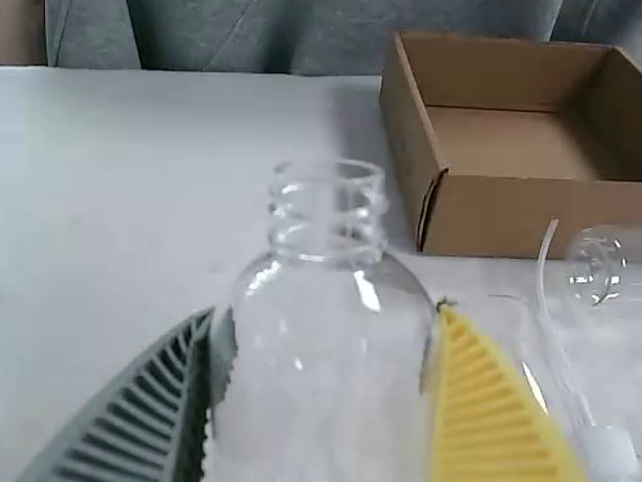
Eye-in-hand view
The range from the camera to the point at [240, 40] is 0.458 meters.
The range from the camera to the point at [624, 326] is 0.272 meters.
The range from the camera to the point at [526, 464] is 0.086 meters.
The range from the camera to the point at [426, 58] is 0.437 meters.
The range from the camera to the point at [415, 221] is 0.323 meters.
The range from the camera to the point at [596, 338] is 0.268 meters.
